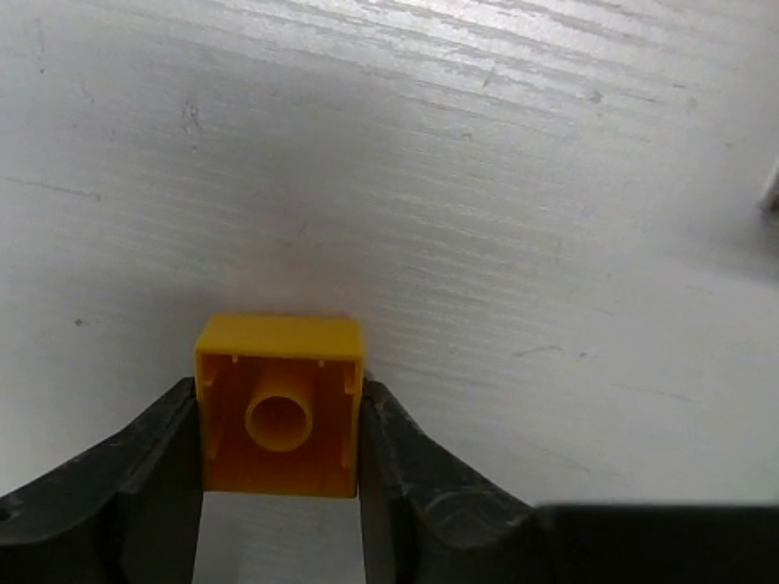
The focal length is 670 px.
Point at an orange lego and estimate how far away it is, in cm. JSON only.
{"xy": [279, 378], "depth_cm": 13.3}
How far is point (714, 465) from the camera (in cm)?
15.6
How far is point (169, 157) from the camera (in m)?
0.136
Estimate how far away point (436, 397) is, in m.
0.153
